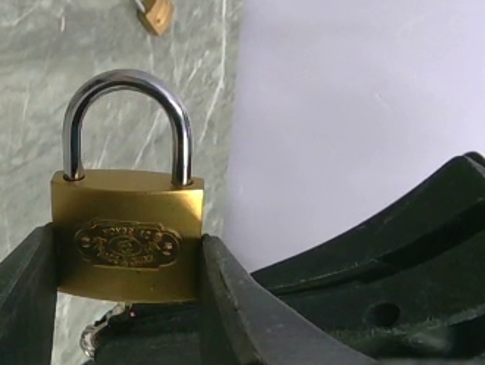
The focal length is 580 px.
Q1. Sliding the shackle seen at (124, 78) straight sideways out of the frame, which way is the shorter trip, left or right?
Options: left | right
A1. left

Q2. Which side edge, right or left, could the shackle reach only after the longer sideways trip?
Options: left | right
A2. right

